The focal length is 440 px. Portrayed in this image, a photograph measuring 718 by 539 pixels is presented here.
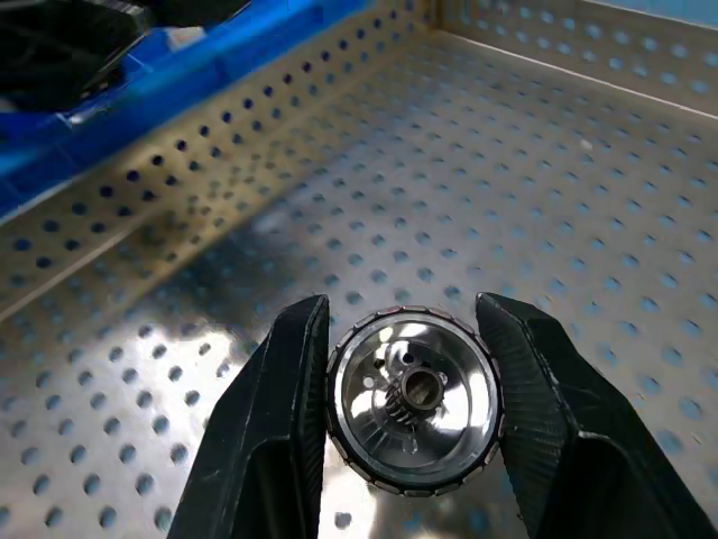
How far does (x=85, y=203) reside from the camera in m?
0.219

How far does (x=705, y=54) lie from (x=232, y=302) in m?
0.259

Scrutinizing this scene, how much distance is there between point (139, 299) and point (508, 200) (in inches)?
7.13

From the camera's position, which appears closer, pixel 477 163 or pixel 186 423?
pixel 186 423

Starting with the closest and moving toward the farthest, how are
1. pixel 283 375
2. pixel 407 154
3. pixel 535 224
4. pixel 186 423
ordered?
pixel 283 375 → pixel 186 423 → pixel 535 224 → pixel 407 154

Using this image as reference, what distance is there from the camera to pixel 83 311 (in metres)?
0.206

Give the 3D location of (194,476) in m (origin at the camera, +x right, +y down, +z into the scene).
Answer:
(-0.021, 0.027, 0.057)

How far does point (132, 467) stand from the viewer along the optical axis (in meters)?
0.160

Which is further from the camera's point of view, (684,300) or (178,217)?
(178,217)

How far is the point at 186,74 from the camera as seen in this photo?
8.79 inches

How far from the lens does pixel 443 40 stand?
29.4 cm

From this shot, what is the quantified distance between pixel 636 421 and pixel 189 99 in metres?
0.239

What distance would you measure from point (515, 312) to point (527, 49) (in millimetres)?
252

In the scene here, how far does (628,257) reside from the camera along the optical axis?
184 millimetres

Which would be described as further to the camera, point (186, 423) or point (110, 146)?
point (110, 146)

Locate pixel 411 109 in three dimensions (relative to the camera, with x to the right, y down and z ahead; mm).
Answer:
(35, -96, 261)

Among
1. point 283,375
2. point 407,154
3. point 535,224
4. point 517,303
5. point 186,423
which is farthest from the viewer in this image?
point 407,154

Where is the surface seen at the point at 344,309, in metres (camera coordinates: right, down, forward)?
(-0.003, 0.016, 0.189)

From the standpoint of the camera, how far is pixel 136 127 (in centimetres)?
21.9

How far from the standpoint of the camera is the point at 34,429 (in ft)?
0.566

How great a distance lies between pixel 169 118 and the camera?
22.9cm

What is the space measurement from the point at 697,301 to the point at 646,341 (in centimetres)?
2.9

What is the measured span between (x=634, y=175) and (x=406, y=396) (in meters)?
0.191
